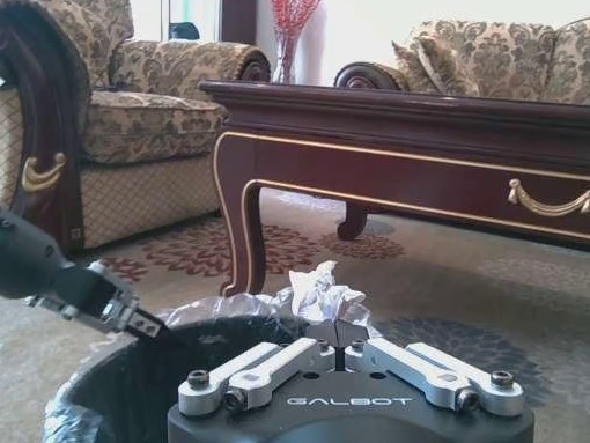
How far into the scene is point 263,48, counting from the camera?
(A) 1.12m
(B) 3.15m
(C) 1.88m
B
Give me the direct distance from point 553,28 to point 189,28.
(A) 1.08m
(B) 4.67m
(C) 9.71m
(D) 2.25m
D
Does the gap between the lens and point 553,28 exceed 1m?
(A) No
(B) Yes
B
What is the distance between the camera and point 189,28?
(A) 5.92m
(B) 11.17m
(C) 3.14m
C
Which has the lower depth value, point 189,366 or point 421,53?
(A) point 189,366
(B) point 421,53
A
